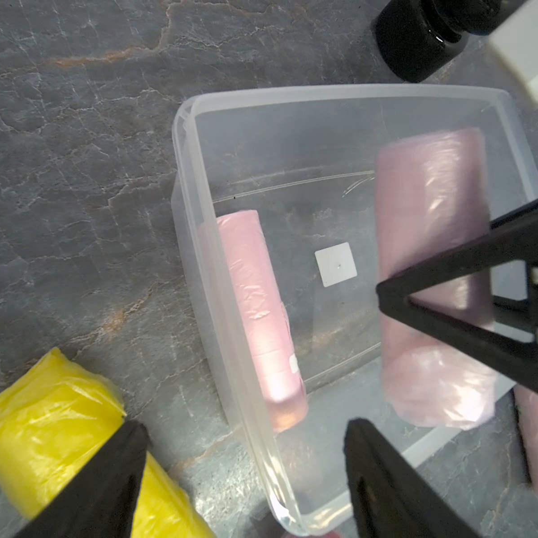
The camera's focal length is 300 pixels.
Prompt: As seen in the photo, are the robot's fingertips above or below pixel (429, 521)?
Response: The robot's fingertips appear above pixel (429, 521) in the photo.

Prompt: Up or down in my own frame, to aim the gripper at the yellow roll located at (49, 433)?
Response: To aim directly at the yellow roll located at (49, 433), the end effector must shift, in its own frame, down.

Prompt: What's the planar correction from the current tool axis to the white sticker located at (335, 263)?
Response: It's 86 millimetres to the right and 34 millimetres down.

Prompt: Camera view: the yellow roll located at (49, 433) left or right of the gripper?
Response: Left, I think.

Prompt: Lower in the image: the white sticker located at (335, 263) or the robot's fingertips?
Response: In the image, the robot's fingertips appear lower than the white sticker located at (335, 263).

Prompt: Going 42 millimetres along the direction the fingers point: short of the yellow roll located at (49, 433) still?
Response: No.

